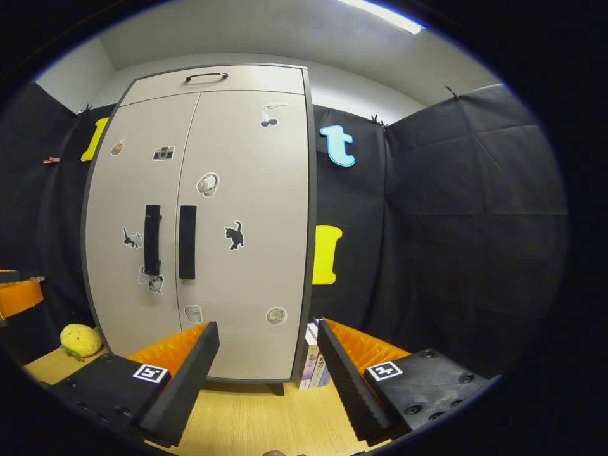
Of the spot at pixel (297, 280) and the spot at pixel (399, 215), which lies nearer to the camera? Use a full sentence.

Of the two, the spot at pixel (297, 280) and the spot at pixel (399, 215), the one nearest the camera is the spot at pixel (297, 280).

does the spot at pixel (392, 315) sit closer to the lens than the black cat seen at (235, 235) does
(yes/no)

no

depth of the spot at pixel (234, 114)
Report lengths in centimeters. Use a full sentence.

The distance between the lens and the spot at pixel (234, 114) is 34.5 cm.

the depth at the spot at pixel (118, 225)? Report lengths in centimeters. Tell me briefly.

The spot at pixel (118, 225) sits 29.0 cm from the camera.

The black cat seen at (235, 235) to the spot at pixel (358, 118), how far? Report lengths in centimeters. Use a full sentence.

The distance separating the black cat seen at (235, 235) and the spot at pixel (358, 118) is roughly 103.7 cm.

Quick one: depth of the spot at pixel (358, 118)? Report lengths in centimeters. Use a full sentence.

The distance from the camera to the spot at pixel (358, 118) is 95.8 cm.

distance camera the spot at pixel (260, 96)
Report lengths in centimeters. Use a full sentence.

The distance between the lens and the spot at pixel (260, 96) is 35.8 cm.

